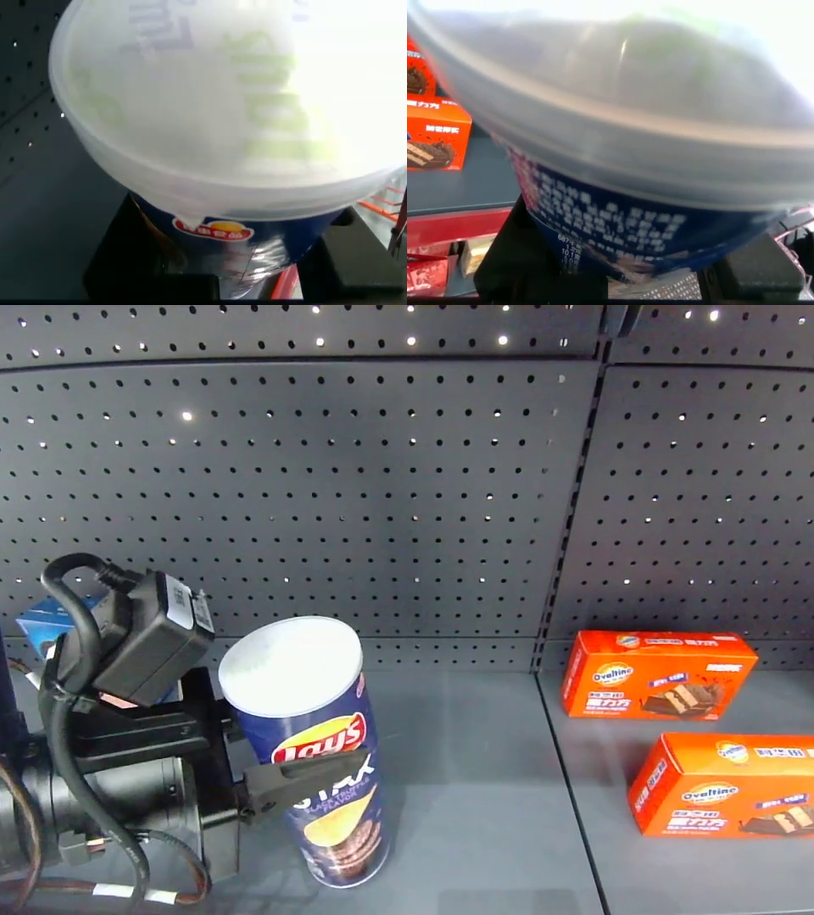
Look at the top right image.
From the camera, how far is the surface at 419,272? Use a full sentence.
The estimated depth of the surface at 419,272 from the camera is 521 millimeters.

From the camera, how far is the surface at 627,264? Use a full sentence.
The estimated depth of the surface at 627,264 from the camera is 65 millimeters.

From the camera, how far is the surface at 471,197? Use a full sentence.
The estimated depth of the surface at 471,197 from the camera is 363 millimeters.

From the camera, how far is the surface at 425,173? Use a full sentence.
The estimated depth of the surface at 425,173 from the camera is 350 millimeters.

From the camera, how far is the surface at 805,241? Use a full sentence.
The estimated depth of the surface at 805,241 from the camera is 2019 millimeters.

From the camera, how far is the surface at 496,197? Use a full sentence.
The estimated depth of the surface at 496,197 from the camera is 379 millimeters.

